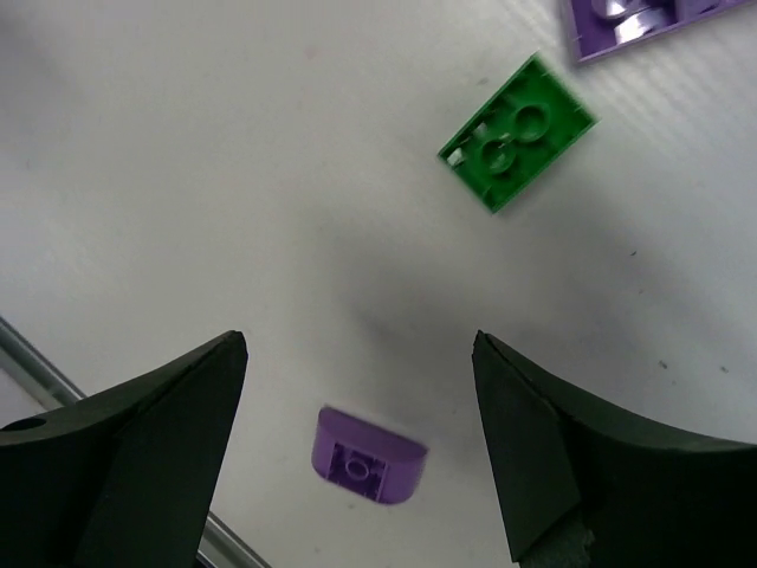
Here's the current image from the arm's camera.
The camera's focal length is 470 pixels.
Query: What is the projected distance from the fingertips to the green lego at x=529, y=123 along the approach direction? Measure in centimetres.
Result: About 6.8 centimetres.
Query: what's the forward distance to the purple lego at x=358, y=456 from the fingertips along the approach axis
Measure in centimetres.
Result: Still 0.5 centimetres.
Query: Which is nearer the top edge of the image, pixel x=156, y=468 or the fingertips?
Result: The fingertips are nearer the top of the image than pixel x=156, y=468.
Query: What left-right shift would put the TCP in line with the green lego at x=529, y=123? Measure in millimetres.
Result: About 59 millimetres to the right.
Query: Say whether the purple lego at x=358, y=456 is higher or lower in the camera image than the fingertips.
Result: In the camera image, the purple lego at x=358, y=456 appears lower than the fingertips.
